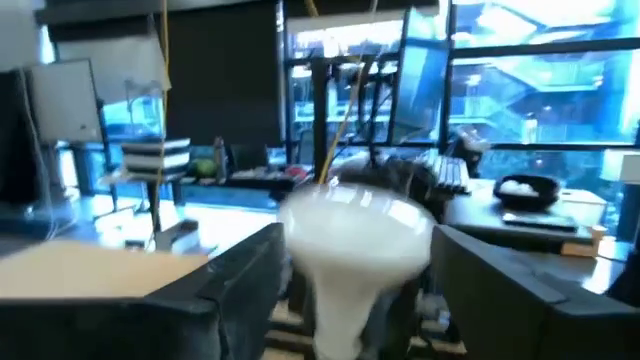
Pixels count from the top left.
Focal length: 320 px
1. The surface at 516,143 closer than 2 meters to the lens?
No
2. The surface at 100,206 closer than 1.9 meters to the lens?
No
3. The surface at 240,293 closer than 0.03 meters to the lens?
No
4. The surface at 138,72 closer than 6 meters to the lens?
Yes
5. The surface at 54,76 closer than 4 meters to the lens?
Yes
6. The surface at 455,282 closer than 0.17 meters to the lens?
Yes
